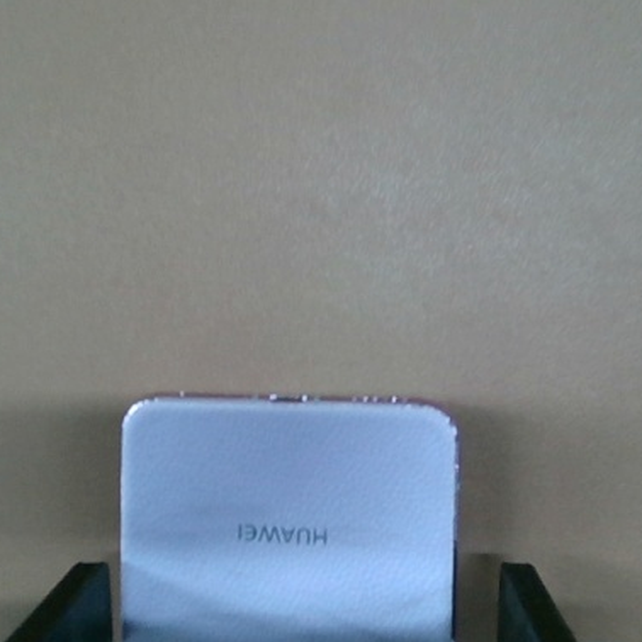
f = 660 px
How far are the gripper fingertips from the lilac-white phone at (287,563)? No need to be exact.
1 in.
